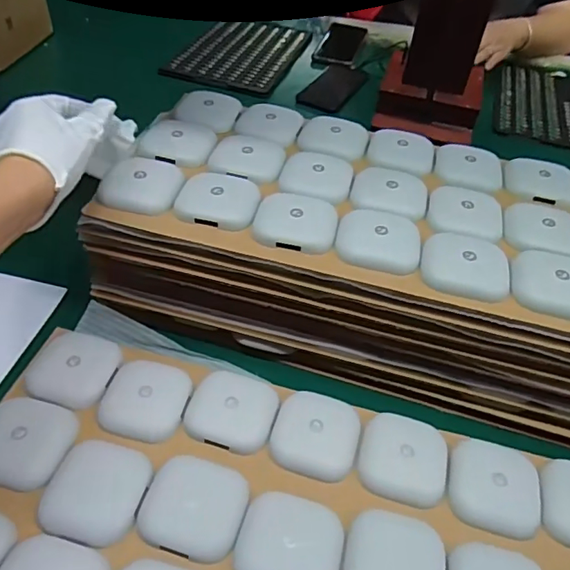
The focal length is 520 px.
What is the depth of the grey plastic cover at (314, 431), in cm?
39.8
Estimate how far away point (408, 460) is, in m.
0.38
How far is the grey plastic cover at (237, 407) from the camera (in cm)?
40.7
